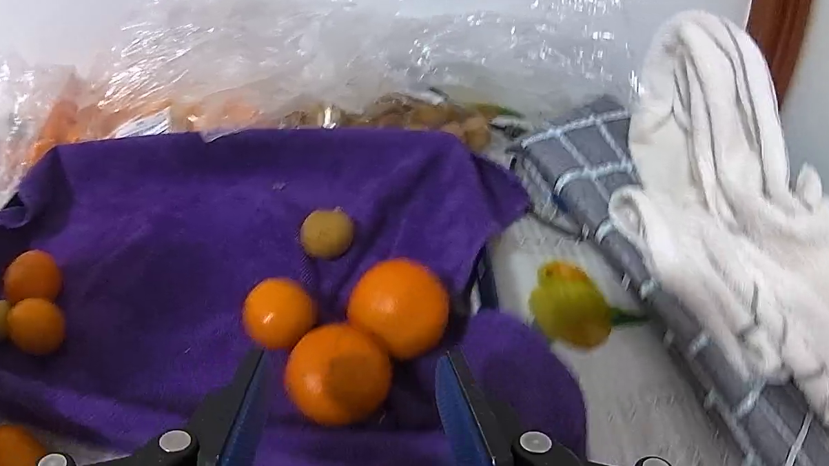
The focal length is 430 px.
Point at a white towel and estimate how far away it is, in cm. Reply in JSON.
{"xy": [717, 220], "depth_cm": 16.6}
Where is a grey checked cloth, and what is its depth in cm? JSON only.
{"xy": [571, 164], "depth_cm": 24.5}
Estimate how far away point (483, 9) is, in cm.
31.6
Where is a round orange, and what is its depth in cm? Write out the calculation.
Pixel: (399, 301)
Opposite edges: (362, 275), (441, 336)
Size in pixels = √((441 − 362)² + (336 − 275)²) = 100 px
Actual size ≈ 4.2 cm
Distance = focal length × actual size / size in pixels = 430 × 4.2 / 100 = 18.1 cm
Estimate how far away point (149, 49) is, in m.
0.31
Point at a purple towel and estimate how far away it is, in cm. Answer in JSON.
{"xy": [162, 229], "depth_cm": 25.6}
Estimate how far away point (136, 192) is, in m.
0.28
